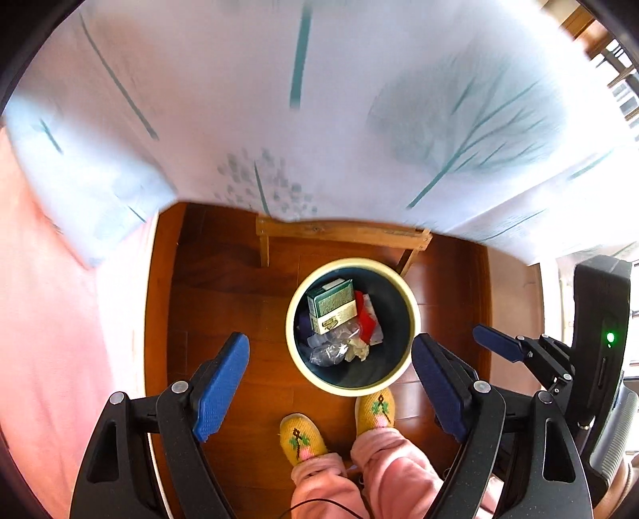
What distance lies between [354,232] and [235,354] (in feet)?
1.539

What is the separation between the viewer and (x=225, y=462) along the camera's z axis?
53.8 cm

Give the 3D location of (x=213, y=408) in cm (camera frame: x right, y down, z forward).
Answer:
(-4.2, 4.8, 7.1)

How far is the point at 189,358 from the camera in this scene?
1.919ft

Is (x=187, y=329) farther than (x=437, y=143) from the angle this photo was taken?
Yes

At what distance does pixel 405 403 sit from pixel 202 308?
690 millimetres

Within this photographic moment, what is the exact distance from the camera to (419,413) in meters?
0.684

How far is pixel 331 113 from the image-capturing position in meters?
0.086

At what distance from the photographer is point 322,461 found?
1.723ft

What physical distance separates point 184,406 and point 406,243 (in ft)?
1.890

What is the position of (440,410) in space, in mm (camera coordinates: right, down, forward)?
(42, 51, 75)

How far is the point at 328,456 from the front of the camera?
545 mm

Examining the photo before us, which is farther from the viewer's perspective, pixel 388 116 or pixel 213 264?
pixel 213 264

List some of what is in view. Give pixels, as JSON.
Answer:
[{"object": "red wrapper", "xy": [366, 319]}]

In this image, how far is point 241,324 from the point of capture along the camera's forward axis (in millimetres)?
643

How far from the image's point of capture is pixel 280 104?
81 millimetres

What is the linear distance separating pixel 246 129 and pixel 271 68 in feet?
0.126
